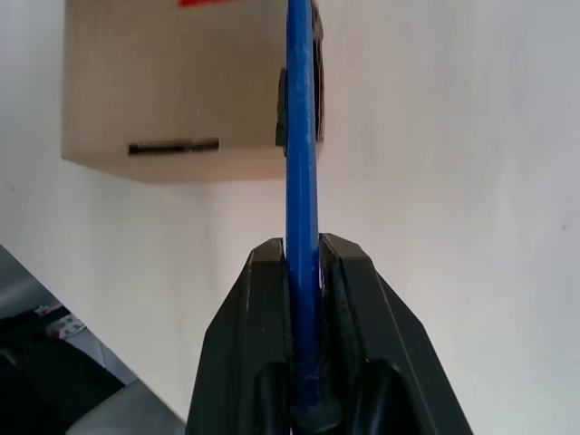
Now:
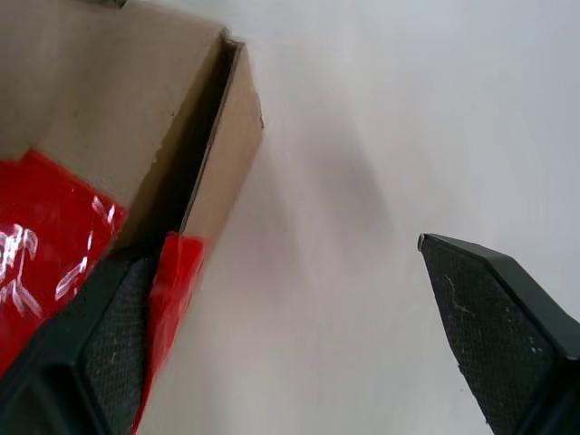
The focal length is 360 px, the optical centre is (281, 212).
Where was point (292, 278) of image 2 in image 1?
[244, 188]
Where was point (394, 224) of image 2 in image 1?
[327, 156]
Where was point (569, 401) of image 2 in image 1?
on the gripper
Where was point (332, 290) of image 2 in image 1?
[272, 200]
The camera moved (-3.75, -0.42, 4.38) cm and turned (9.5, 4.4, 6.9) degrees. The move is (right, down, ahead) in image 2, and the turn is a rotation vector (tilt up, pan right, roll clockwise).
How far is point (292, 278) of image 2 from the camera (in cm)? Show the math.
Match in image 1: (244, 188)
Lens distortion: small
Without the rotation = (244, 188) rotated by (-9.5, -4.4, -6.9) degrees = (217, 254)
Disparity in x = 217 − 292 = -75 px
Pixels from centre = 217 − 281 = -64 px
Depth = (focal length × move right − pixels from centre × move ahead) / disparity = (360 × (-3.75) − (-64) × 4.38) / (-75) = (-1350 − (-280.32)) / (-75) = -1069.68 / (-75) = 14.3 cm
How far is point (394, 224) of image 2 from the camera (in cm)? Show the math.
Match in image 1: (327, 156)
Lens distortion: small
Without the rotation = (327, 156) rotated by (-9.5, -4.4, -6.9) degrees = (295, 213)
Disparity in x = 295 − 394 = -99 px
Pixels from centre = 295 − 281 = 14 px
Depth = (focal length × move right − pixels from centre × move ahead) / disparity = (360 × (-3.75) − 14 × 4.38) / (-99) = (-1350 − 61.32) / (-99) = -1411.32 / (-99) = 14.3 cm
